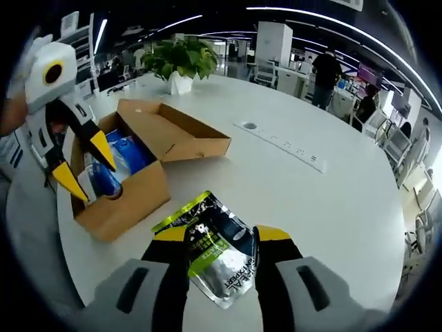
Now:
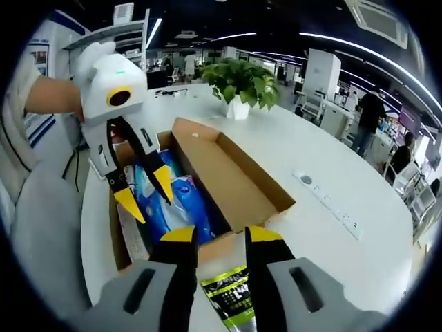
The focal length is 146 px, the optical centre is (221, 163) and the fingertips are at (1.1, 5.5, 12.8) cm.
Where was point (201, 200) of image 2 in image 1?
[137, 149]
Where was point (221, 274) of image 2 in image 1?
[170, 217]
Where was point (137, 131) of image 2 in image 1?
[73, 107]
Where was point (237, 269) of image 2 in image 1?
[184, 208]
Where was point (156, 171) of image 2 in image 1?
[92, 138]
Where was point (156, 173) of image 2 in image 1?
[93, 140]
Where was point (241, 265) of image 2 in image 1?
[188, 204]
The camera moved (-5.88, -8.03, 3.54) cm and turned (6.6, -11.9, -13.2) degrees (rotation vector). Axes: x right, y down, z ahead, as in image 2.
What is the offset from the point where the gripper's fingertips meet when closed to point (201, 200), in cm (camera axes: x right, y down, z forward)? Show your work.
In image 1: (137, 149)
Lens distortion: too large to triangulate
Depth ≈ 20.9 cm
Right of the camera ≈ -2.9 cm
Down from the camera ≈ 5.5 cm
From the fingertips = (right, down, depth) - fingertips = (-2.9, 5.5, 20.9) - (1.1, 5.5, 12.8) = (-4.0, 0.0, 8.1) cm
Would the fingertips close on that exact spot? no
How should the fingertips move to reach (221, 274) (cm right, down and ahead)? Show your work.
In image 1: (170, 217)
Lens distortion: too large to triangulate
Depth ≈ 18.2 cm
Right of the camera ≈ 0.0 cm
Down from the camera ≈ 17.5 cm
From the fingertips = (right, down, depth) - fingertips = (0.0, 17.5, 18.2) - (1.1, 5.5, 12.8) = (-1.1, 12.0, 5.4) cm
Would the fingertips close on that exact spot? no
